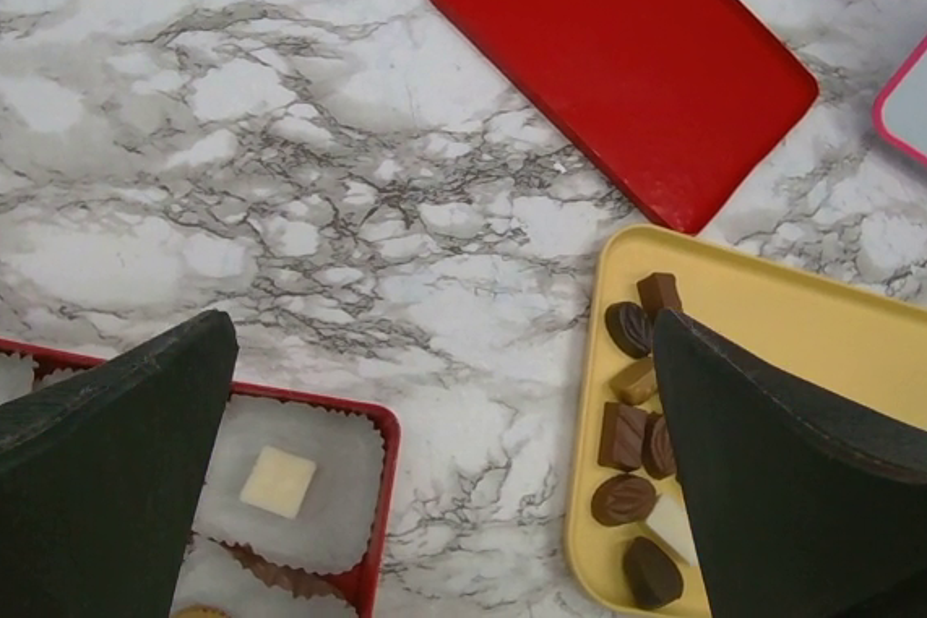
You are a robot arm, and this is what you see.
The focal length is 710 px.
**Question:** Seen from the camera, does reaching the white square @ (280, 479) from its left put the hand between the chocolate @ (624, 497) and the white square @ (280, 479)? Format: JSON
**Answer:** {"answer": "no"}

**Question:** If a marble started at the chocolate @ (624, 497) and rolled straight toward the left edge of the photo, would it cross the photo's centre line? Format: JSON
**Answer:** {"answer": "yes"}

